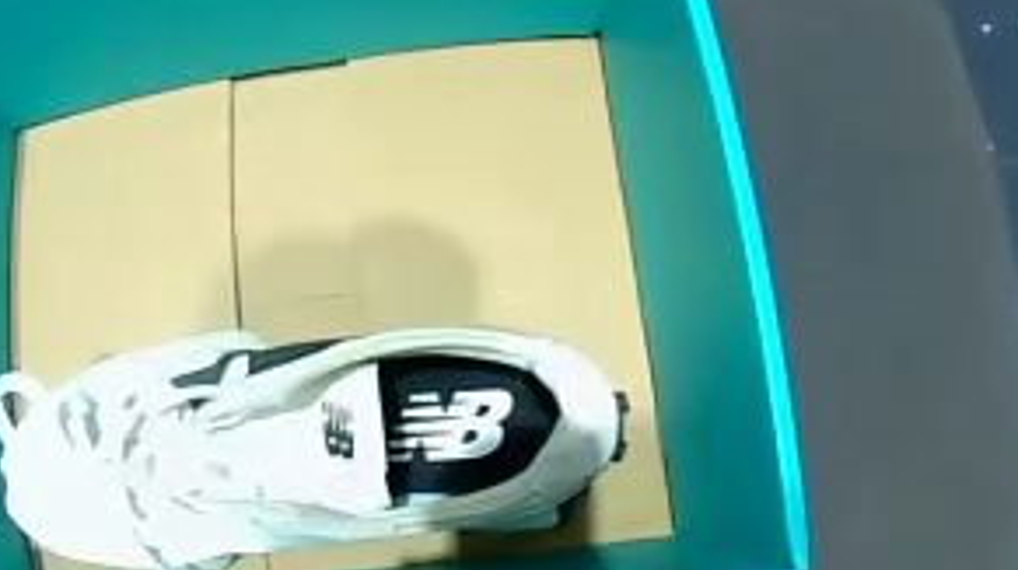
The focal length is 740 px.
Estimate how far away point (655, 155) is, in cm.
33.2
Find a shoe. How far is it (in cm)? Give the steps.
Pixel: (208, 449)
Opposite edges: (300, 347), (324, 542)
Span in pixels = √((324 - 300)² + (542 - 347)²) = 196 px
Real span ≈ 7.5 cm
Distance = focal length · real span / span in pixels = 740 · 7.5 / 196 = 28.3 cm
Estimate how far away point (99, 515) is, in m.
0.272
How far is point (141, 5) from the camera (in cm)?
27.6
